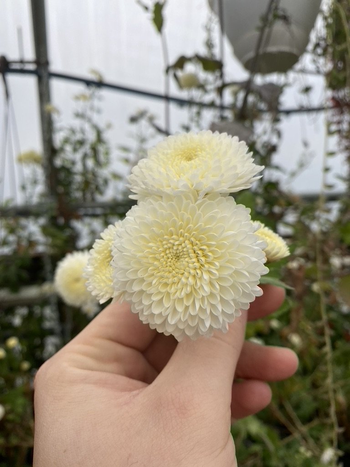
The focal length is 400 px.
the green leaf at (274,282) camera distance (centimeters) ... 17
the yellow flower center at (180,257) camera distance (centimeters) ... 15
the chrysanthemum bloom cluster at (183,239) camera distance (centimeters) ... 15
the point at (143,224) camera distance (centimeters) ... 15
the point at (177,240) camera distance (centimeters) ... 15
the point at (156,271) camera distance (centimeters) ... 15
